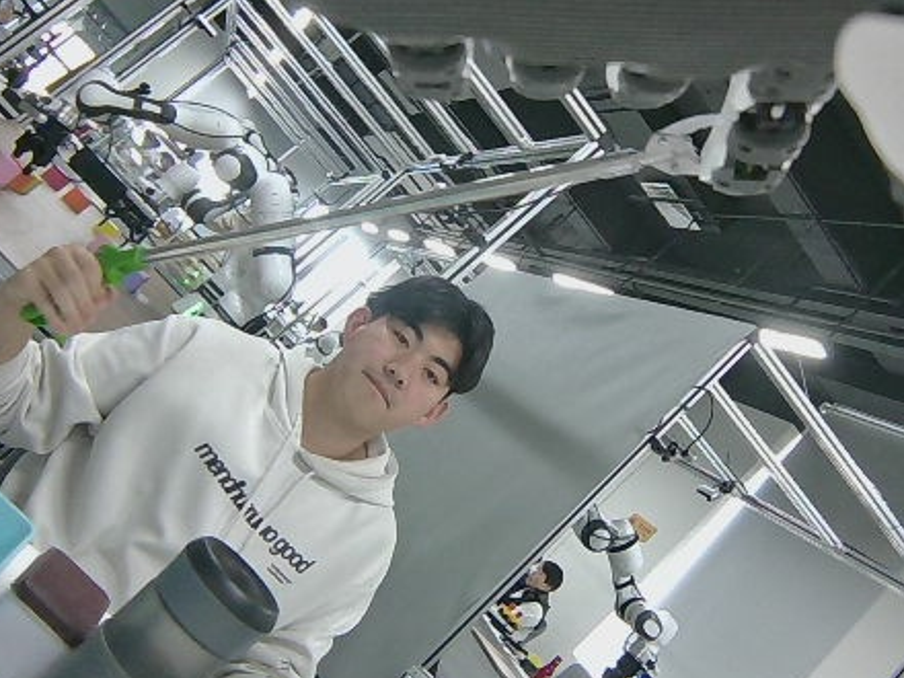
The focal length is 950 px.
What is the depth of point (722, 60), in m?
0.104
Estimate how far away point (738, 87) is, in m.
0.185
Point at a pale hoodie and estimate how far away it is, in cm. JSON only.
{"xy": [196, 453], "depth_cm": 125.5}
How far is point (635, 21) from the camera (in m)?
0.098
